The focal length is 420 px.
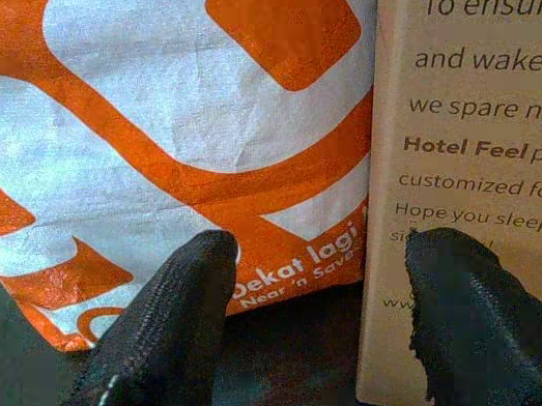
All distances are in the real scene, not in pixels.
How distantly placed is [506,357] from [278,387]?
281 millimetres

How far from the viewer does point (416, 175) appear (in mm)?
145

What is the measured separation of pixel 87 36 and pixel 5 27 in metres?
0.04

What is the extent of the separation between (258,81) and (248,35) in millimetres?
23

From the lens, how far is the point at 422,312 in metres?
0.09

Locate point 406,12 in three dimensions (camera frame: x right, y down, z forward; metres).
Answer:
(0.037, -0.052, 0.111)

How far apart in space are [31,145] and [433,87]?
0.20 metres

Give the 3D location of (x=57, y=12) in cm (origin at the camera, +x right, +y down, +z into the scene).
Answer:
(-9.2, -8.2, 18.2)

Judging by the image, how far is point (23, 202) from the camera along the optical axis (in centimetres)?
24.7

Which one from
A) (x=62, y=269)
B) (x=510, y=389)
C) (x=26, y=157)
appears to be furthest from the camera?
(x=62, y=269)

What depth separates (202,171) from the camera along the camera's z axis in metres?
0.23

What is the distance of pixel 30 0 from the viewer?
179mm

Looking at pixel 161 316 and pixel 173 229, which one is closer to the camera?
pixel 161 316

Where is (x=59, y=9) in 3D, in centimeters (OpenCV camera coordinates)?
(-9.0, -8.3, 18.1)

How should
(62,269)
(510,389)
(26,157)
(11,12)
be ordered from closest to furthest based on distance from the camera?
(510,389)
(11,12)
(26,157)
(62,269)

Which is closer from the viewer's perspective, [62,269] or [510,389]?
[510,389]

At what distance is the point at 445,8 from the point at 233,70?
11.5 cm

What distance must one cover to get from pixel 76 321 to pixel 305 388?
0.18 metres

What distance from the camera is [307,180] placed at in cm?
25.0

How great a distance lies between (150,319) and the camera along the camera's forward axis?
68 millimetres

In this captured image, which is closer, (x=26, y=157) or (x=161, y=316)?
(x=161, y=316)

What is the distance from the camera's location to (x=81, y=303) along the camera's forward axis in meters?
0.30

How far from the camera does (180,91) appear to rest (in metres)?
0.21
